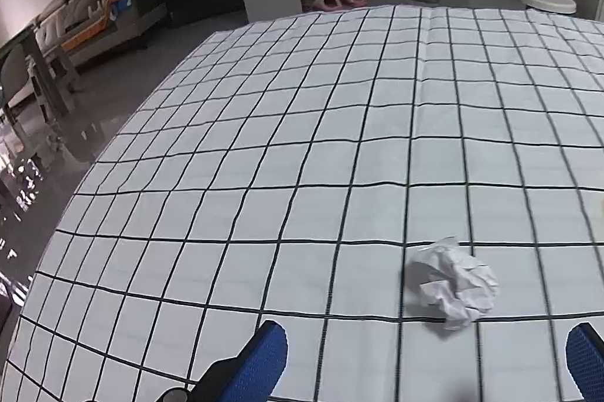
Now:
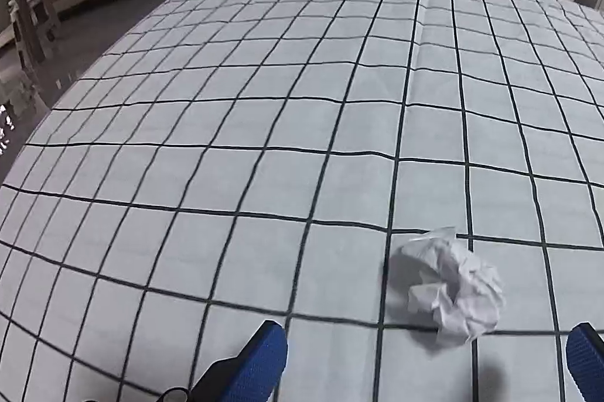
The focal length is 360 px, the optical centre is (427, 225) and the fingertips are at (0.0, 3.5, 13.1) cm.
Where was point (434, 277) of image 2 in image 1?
[439, 277]
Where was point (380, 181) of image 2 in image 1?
[395, 206]
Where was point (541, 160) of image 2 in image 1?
[533, 172]
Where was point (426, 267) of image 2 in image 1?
[432, 270]
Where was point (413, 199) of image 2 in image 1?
[422, 218]
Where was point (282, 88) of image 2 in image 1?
[306, 133]
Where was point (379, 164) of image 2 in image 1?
[393, 191]
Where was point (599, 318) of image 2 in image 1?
[588, 304]
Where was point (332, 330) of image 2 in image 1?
[361, 326]
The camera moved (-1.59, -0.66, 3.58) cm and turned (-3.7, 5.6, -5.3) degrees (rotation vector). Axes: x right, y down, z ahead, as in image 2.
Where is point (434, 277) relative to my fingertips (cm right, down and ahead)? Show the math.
In image 1: (439, 277)
Lens distortion: small
Corrected for the turn = (439, 277) rotated by (3.7, -5.6, 5.3) degrees = (400, 253)
Disparity in x = 400 - 434 = -34 px
Pixels from centre = 400 - 427 = -27 px
Depth = (focal length * move right - pixels from centre * move ahead) / disparity = (360 * (-1.59) - (-27) * 3.58) / (-34) = (-572.4 - (-96.66)) / (-34) = -475.74 / (-34) = 14.0 cm
Right of the camera = (x - centre x) * depth / focal length = (434 - 427) * 14.0 / 360 = 0.3 cm
Down from the camera = (y - centre y) * depth / focal length = (277 - 225) * 14.0 / 360 = 2.0 cm
From the fingertips = (right, down, depth) - fingertips = (0.3, 2.0, 14.0) - (0.0, 3.5, 13.1) = (0.3, -1.5, 0.9) cm
Between the fingers? maybe
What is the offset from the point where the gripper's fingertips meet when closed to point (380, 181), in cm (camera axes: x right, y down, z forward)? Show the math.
In image 1: (395, 206)
Lens distortion: small
Corrected for the turn = (395, 206) rotated by (3.7, -5.6, 5.3) degrees = (362, 178)
Disparity in x = 362 - 380 = -18 px
Pixels from centre = 362 - 427 = -65 px
Depth = (focal length * move right - pixels from centre * move ahead) / disparity = (360 * (-1.59) - (-65) * 3.58) / (-18) = (-572.4 - (-232.7)) / (-18) = -339.7 / (-18) = 18.9 cm
Right of the camera = (x - centre x) * depth / focal length = (380 - 427) * 18.9 / 360 = -2.5 cm
Down from the camera = (y - centre y) * depth / focal length = (181 - 225) * 18.9 / 360 = -2.3 cm
From the fingertips = (right, down, depth) - fingertips = (-2.5, -2.3, 18.9) - (0.0, 3.5, 13.1) = (-2.5, -5.8, 5.8) cm
Between the fingers? no
